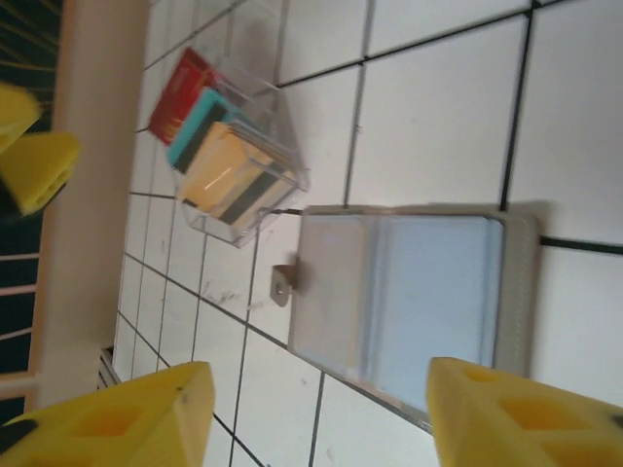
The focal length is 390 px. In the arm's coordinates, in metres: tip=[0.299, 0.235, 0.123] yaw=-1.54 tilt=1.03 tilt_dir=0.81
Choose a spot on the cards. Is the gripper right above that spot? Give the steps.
Cards: at (229, 161)
Where the gripper would land: (509, 348)
Error right in the image: about -0.159 m
Error up in the image: about 0.123 m
Image right, in the arm's axes = (cos(yaw), sin(yaw)) = (cos(-1.54), sin(-1.54)) = (0.031, -1.000)
Image up, in the arm's axes = (-sin(yaw), cos(yaw)) = (1.000, 0.031)
Move = error right * image right + error up * image up = -0.159 * (0.031, -1.000) + 0.123 * (1.000, 0.031) = (0.118, 0.163) m
Goal = tip + move = (0.299, 0.235) + (0.118, 0.163) = (0.417, 0.398) m
Distance to move = sqrt(0.118^2 + 0.163^2) = 0.201 m
Lined up (within 0.02 m)? 0.201 >= 0.02, so no
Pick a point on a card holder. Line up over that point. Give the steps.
Card holder: at (409, 292)
Where the gripper would land: (509, 348)
Error right in the image: about -0.046 m
Error up in the image: about 0.025 m
Image right, in the arm's axes = (cos(yaw), sin(yaw)) = (cos(-1.54), sin(-1.54)) = (0.031, -1.000)
Image up, in the arm's axes = (-sin(yaw), cos(yaw)) = (1.000, 0.031)
Move = error right * image right + error up * image up = -0.046 * (0.031, -1.000) + 0.025 * (1.000, 0.031) = (0.024, 0.047) m
Goal = tip + move = (0.299, 0.235) + (0.024, 0.047) = (0.323, 0.282) m
Distance to move = sqrt(0.024^2 + 0.047^2) = 0.053 m
Lined up already (within 0.02 m)? 0.053 >= 0.02, so no
